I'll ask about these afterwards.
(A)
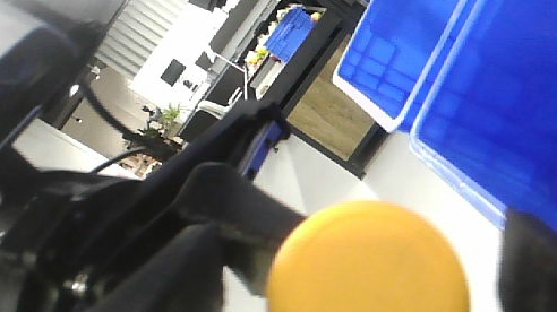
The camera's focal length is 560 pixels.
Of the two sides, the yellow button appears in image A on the right.
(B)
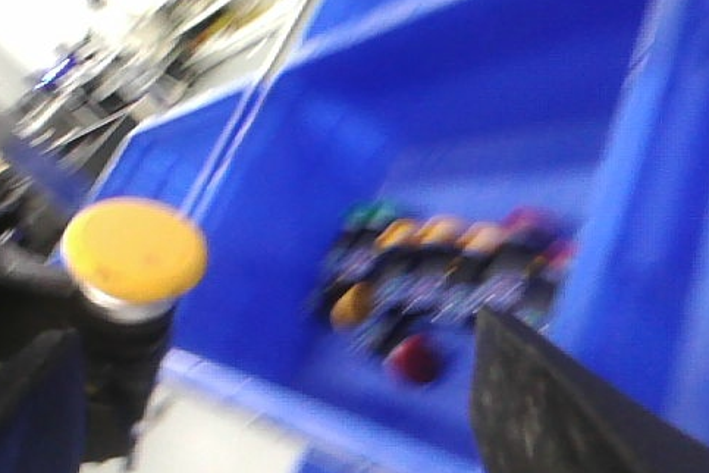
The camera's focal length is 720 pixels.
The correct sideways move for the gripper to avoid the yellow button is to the right.
